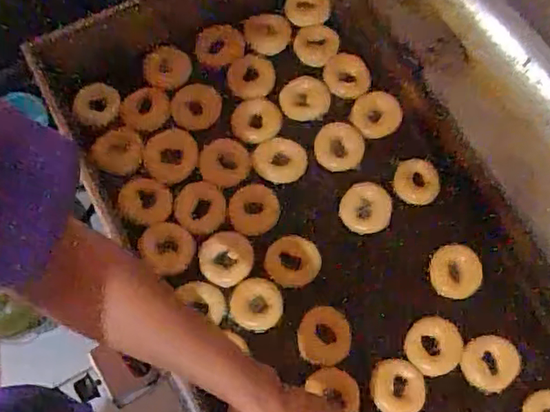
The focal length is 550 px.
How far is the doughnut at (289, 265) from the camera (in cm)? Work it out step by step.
Endpoints: (263, 261), (321, 261)
True size ~ 8.5 cm
Apparent size = 321 - 263 = 58 px
Distance from the camera = focal length * true size / apparent size = 550 * 8.5 / 58 = 80.6 cm
